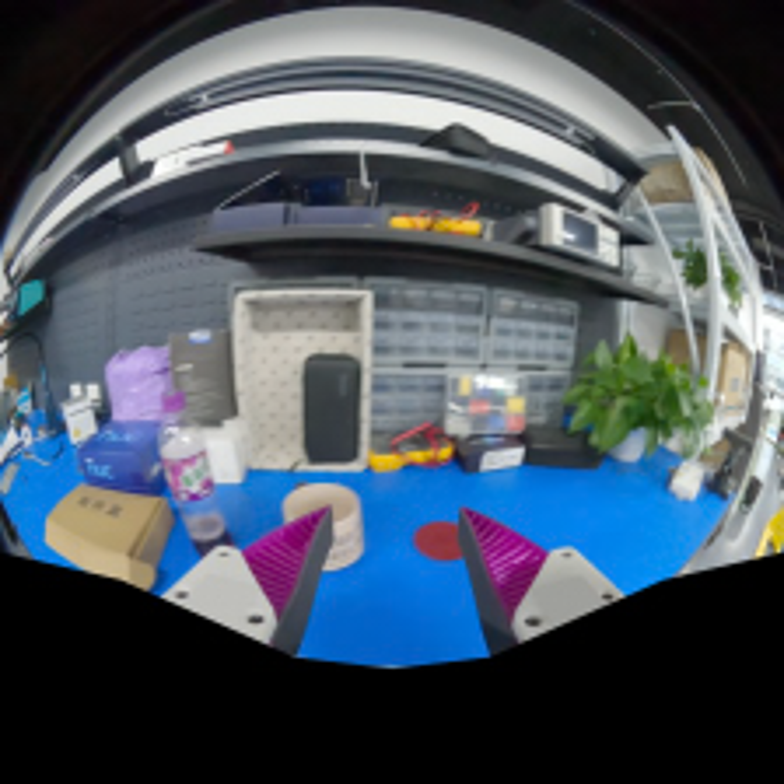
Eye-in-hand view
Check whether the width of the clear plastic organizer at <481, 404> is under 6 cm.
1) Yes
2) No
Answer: 2)
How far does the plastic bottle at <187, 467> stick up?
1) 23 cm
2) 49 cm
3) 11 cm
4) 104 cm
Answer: 1)
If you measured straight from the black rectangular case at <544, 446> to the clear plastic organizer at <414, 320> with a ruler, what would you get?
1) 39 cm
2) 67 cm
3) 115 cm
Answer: 1)
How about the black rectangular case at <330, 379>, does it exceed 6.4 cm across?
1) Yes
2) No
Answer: 1)
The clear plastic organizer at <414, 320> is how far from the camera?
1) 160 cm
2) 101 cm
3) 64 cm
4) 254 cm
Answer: 3)
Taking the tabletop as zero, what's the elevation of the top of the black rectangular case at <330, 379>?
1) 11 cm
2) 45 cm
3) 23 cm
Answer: 3)
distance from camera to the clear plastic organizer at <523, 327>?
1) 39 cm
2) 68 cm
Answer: 2)
